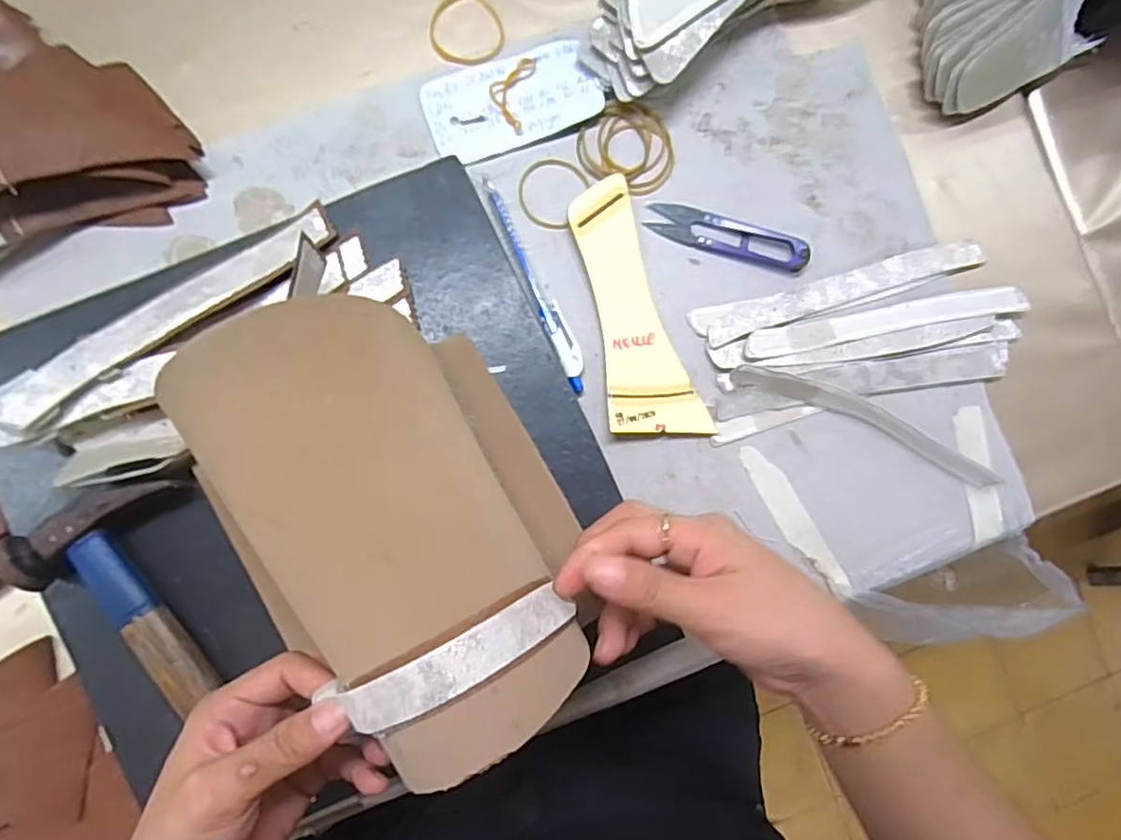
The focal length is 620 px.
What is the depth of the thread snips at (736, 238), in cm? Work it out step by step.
Opposite edges: (645, 210), (810, 257)
Physical size across the view ~ 10.5 cm
Apparent size = sqrt((810 - 645)**2 + (257 - 210)**2) = 172 px
Distance from the camera = focal length * physical size / apparent size = 620 * 10.5 / 172 = 37.8 cm
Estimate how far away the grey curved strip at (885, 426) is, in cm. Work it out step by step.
Opposite edges: (742, 364), (1000, 478)
Physical size across the view ~ 16.9 cm
Apparent size = sqrt((1000 - 742)**2 + (478 - 364)**2) = 282 px
Distance from the camera = focal length * physical size / apparent size = 620 * 16.9 / 282 = 37.2 cm
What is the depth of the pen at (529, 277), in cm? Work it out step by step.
Opposite edges: (483, 179), (584, 390)
Physical size across the view ~ 13.9 cm
Apparent size = sqrt((584 - 483)**2 + (390 - 179)**2) = 234 px
Distance from the camera = focal length * physical size / apparent size = 620 * 13.9 / 234 = 36.8 cm
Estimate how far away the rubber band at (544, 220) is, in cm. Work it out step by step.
Opposite edges: (568, 161), (533, 224)
Physical size across the view ~ 4.4 cm
Apparent size = sqrt((568 - 533)**2 + (224 - 161)**2) = 72 px
Distance from the camera = focal length * physical size / apparent size = 620 * 4.4 / 72 = 37.9 cm
